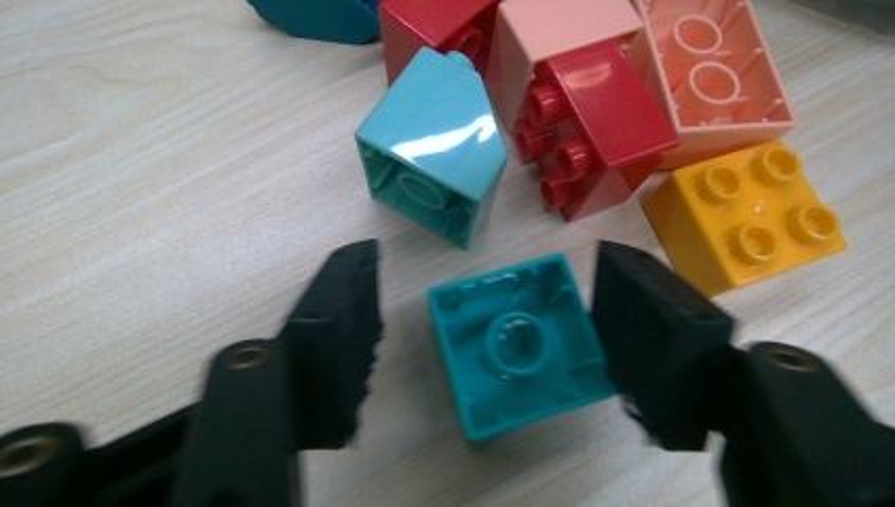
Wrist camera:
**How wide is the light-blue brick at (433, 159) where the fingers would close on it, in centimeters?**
about 3.2 centimeters

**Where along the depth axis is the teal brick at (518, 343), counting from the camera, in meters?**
about 0.105 meters

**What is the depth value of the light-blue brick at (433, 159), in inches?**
about 3.9 inches

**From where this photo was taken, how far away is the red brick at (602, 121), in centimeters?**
about 10.4 centimeters

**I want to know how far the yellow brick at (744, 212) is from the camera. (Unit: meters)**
about 0.111 meters

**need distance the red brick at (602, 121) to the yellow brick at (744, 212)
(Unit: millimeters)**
about 42 millimeters

